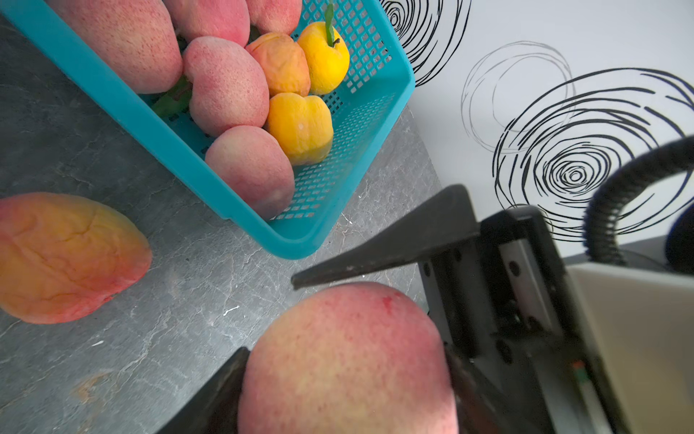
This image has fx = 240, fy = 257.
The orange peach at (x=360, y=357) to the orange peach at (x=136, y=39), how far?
roughly 23.1 centimeters
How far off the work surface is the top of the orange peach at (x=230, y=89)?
roughly 7.7 centimeters
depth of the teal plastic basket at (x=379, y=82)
roughly 37.9 centimeters
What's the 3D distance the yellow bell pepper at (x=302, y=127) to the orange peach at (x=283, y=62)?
roughly 7.0 centimeters
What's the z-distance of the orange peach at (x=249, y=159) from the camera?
roughly 19.4 centimeters
